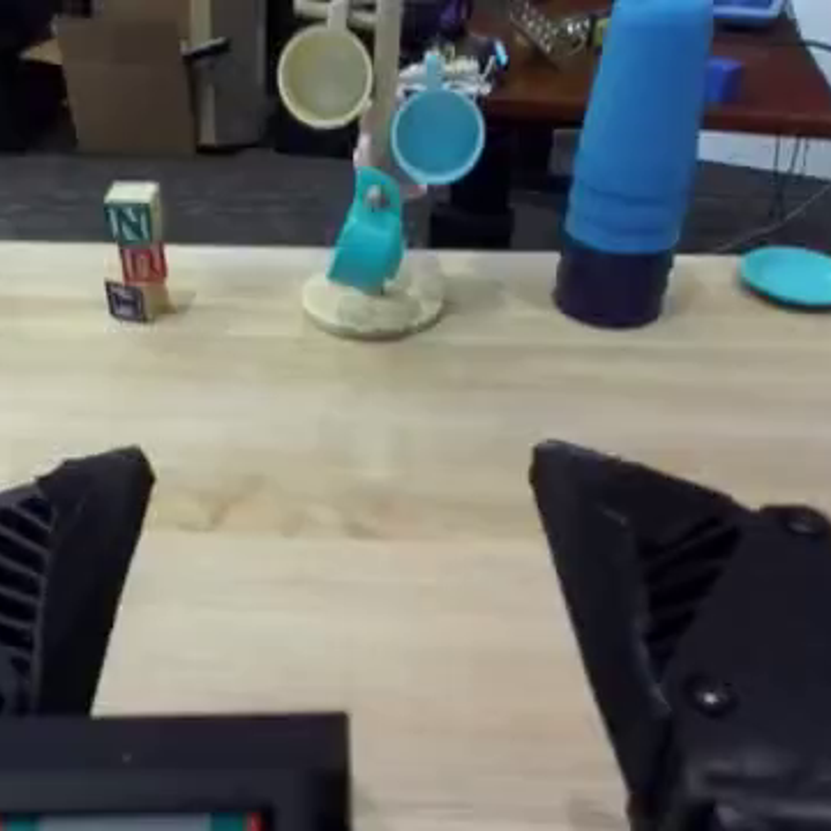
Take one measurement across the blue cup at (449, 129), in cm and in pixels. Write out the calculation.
Physical size ≈ 5.4 cm
Edge pixels: (403, 105), (482, 146)
Size in pixels = √((482 - 403)² + (146 - 105)²) = 89 px
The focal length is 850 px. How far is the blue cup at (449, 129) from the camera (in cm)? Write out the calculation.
Distance = focal length · physical size / size in pixels = 850 · 5.4 / 89 = 51.6 cm
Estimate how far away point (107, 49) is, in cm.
305.9
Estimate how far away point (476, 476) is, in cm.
45.2
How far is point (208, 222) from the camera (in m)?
2.809
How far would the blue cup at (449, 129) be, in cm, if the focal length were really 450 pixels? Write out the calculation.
Distance = focal length · physical size / size in pixels = 450 · 5.4 / 89 = 27.3 cm
